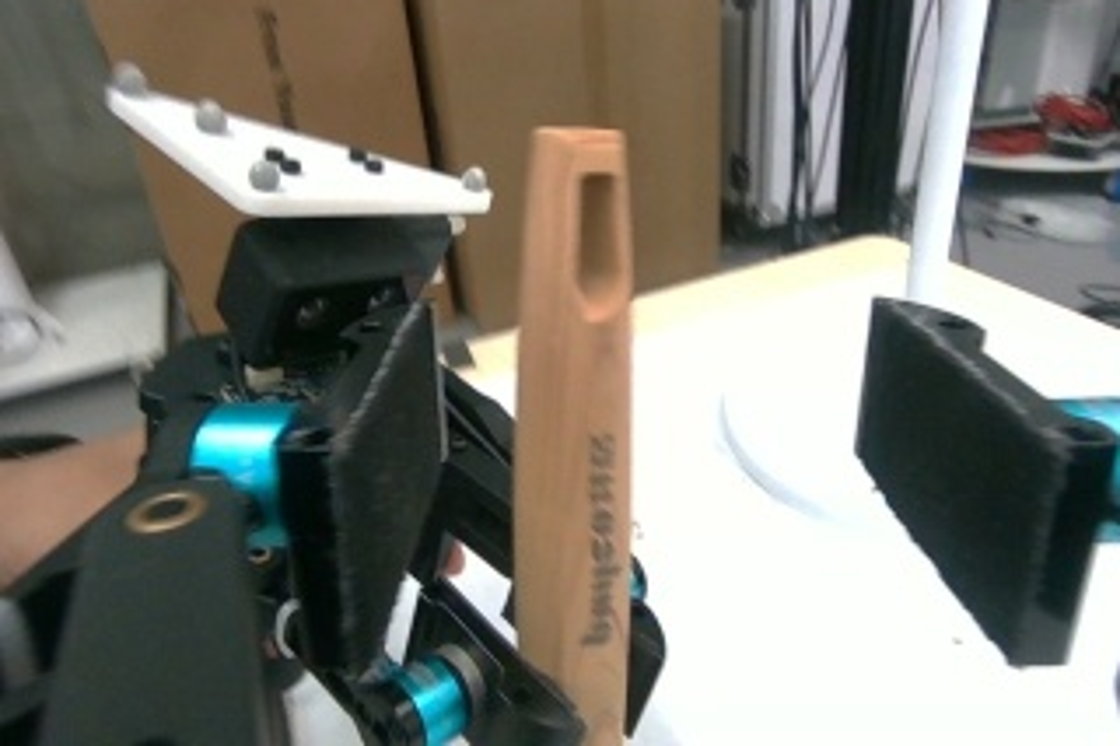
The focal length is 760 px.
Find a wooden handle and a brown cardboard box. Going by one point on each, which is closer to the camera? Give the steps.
Wooden handle: pixel (572, 474), depth ≈ 13.0 cm
Brown cardboard box: pixel (565, 36), depth ≈ 169.1 cm
Compare the depths: 13.0 < 169.1
Closer to the camera: wooden handle
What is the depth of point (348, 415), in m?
0.072
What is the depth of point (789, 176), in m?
2.110
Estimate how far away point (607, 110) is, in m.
1.806
